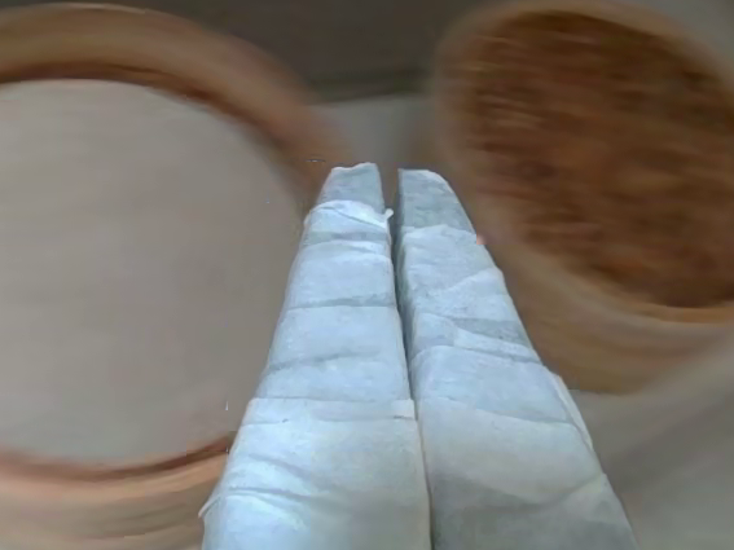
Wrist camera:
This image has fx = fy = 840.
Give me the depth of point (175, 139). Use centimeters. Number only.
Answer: 46.0
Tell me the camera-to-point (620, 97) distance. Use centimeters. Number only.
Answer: 58.9
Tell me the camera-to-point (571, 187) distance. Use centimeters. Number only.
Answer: 54.0
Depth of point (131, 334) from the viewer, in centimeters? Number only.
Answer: 39.0
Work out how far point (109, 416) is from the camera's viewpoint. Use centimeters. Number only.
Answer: 36.3
